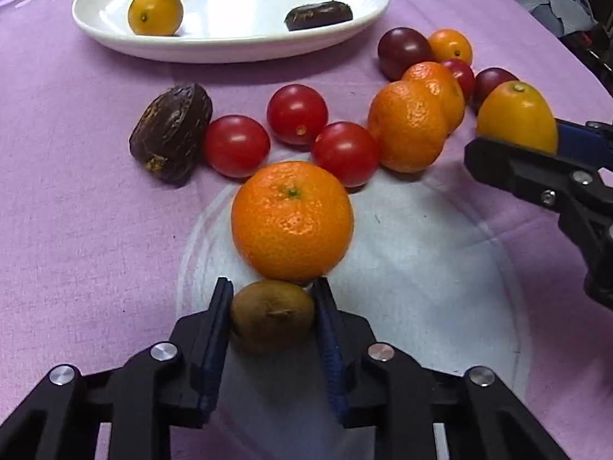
> Hey, how wide's the small brownish-green round fruit @ 272,315?
roughly 2.6 cm
> Distance from camera: which is greater, the large bumpy orange mandarin @ 291,220 or the purple-clothed round table @ 1,201?
Farther: the purple-clothed round table
